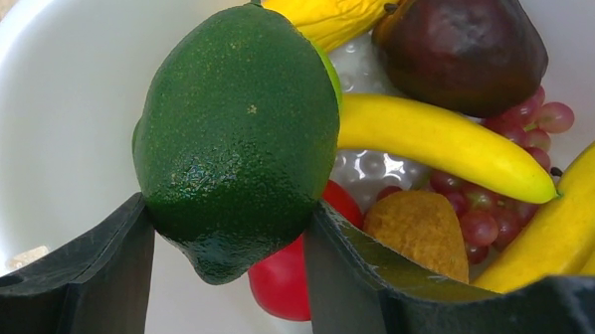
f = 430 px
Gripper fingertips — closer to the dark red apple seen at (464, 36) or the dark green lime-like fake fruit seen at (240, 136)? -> the dark green lime-like fake fruit
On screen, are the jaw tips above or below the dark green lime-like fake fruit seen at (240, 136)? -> below
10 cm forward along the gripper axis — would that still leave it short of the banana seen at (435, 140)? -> no
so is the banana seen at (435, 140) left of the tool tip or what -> no
